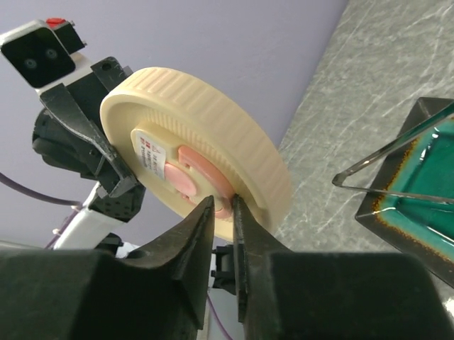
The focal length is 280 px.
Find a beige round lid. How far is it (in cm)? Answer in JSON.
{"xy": [191, 145], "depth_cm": 13.6}
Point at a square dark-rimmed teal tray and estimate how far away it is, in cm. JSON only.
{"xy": [418, 227], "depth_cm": 36.1}
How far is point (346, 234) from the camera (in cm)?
48.2
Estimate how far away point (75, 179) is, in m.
0.75
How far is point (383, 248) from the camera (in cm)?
41.0
